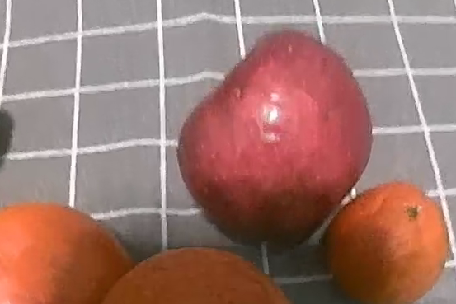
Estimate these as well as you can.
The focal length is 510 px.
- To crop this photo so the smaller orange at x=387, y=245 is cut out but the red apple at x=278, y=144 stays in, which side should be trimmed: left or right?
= right
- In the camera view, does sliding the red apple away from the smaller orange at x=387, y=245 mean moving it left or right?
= left
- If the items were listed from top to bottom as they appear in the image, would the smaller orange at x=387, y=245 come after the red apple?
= yes
